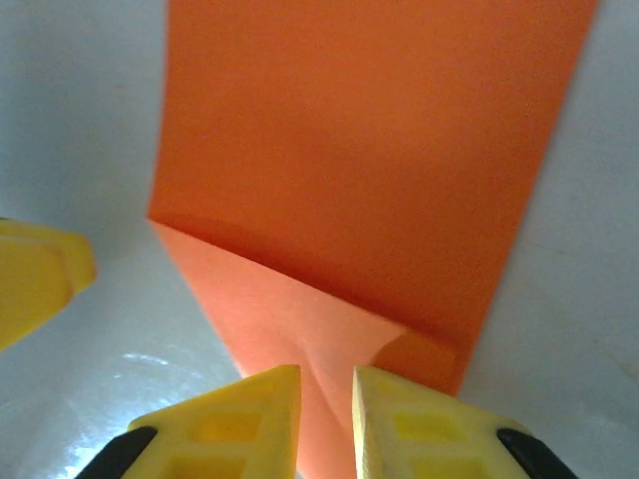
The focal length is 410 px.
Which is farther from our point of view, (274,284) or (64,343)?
(64,343)

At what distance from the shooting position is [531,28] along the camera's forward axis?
0.071 metres

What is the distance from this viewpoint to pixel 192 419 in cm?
6.7

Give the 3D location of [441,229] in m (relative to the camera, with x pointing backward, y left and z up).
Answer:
(-0.088, -0.027, 0.002)

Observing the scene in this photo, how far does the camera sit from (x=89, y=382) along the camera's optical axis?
184 millimetres

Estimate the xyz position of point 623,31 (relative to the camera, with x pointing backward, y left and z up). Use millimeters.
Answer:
(-65, -49, 34)

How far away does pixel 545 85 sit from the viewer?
2.83 inches

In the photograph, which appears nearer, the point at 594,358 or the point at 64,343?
the point at 594,358

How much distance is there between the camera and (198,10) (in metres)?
0.104

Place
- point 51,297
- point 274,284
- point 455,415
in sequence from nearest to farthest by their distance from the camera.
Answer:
point 455,415 < point 51,297 < point 274,284

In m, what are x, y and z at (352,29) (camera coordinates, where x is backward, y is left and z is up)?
(-0.086, -0.007, 0.045)

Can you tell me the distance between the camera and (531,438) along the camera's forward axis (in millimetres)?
62

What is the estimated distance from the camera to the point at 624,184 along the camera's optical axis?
0.070m

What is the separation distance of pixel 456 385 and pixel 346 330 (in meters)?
0.030

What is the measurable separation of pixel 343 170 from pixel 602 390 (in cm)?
7.1

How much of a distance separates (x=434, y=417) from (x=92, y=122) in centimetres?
13.7

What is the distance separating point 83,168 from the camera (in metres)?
0.144

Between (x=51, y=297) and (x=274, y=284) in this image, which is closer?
(x=51, y=297)

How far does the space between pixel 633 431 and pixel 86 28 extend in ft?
0.579

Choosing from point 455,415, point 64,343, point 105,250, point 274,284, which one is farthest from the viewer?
point 64,343

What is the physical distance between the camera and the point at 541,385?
0.086 m

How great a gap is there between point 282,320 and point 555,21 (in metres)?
0.093

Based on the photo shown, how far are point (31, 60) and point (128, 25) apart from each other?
54 mm
